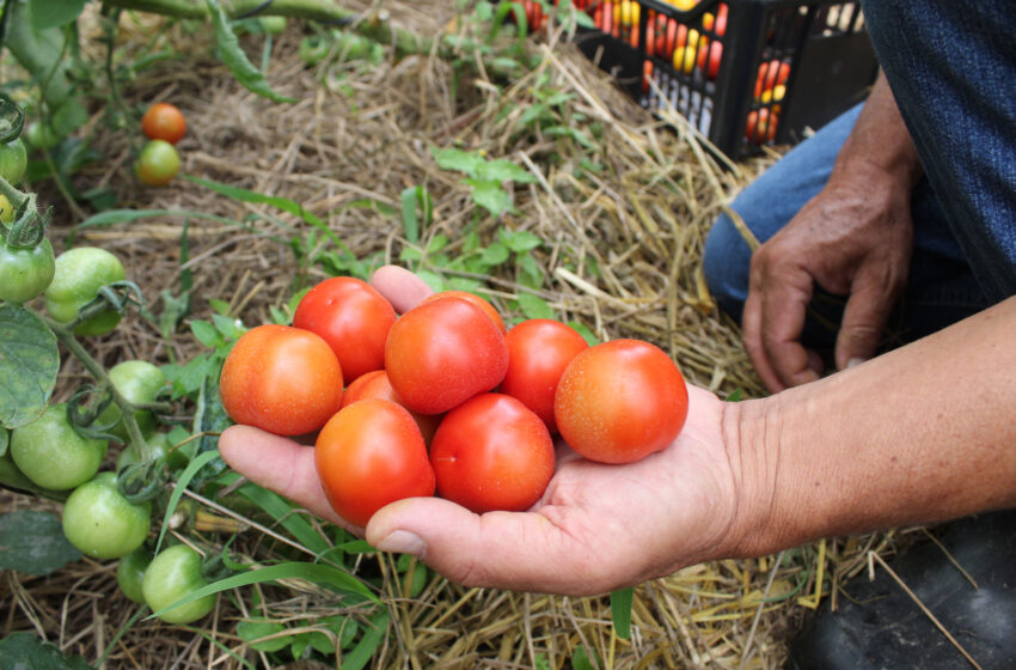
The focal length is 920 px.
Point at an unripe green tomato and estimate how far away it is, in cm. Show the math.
Location: (55, 451)
Endpoints: (11, 434), (98, 468)
Span in the image = sqrt((98 - 11)^2 + (468 - 434)^2) = 93 px
Real span ≈ 3.5 cm
Distance from the camera = focal length * real span / span in the image = 920 * 3.5 / 93 = 34.6 cm
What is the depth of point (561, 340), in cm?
37.8
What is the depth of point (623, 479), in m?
0.337
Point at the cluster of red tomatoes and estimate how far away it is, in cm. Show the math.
Location: (446, 396)
Endpoints: (220, 382), (686, 414)
Span in the image = sqrt((686 - 220)^2 + (414 - 382)^2) = 467 px
Real span ≈ 17.6 cm
Distance from the camera = focal length * real span / span in the image = 920 * 17.6 / 467 = 34.7 cm
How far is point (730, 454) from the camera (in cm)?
35.5
